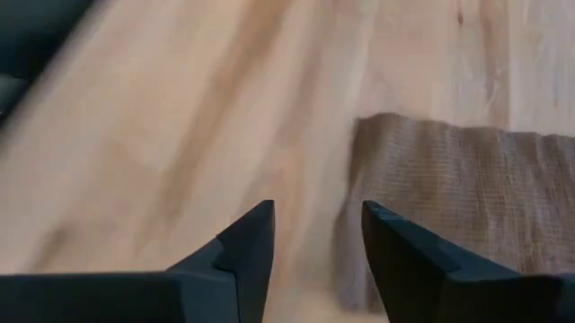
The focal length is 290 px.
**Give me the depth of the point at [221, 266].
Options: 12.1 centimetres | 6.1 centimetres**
6.1 centimetres

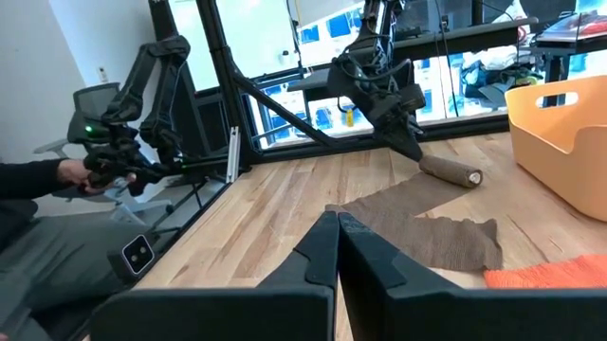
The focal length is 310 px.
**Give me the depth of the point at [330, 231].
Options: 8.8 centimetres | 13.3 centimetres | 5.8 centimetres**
8.8 centimetres

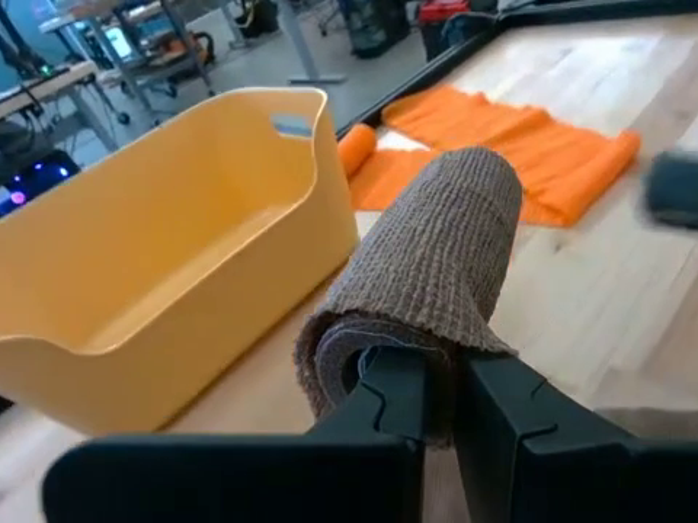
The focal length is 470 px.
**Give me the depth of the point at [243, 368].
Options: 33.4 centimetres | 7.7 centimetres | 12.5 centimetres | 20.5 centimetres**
33.4 centimetres

